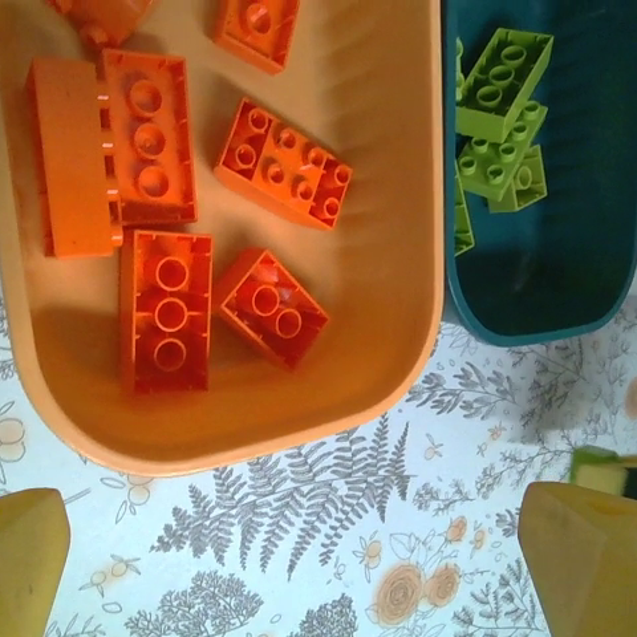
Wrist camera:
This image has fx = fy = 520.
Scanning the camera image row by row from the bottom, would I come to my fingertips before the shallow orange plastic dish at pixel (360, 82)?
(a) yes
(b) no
a

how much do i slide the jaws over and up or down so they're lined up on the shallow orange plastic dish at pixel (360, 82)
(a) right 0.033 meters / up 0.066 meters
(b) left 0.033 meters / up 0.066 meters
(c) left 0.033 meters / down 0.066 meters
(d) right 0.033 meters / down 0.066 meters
a

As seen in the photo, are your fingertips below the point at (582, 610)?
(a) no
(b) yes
a

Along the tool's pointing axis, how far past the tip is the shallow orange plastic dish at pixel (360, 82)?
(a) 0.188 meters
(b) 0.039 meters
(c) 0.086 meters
a

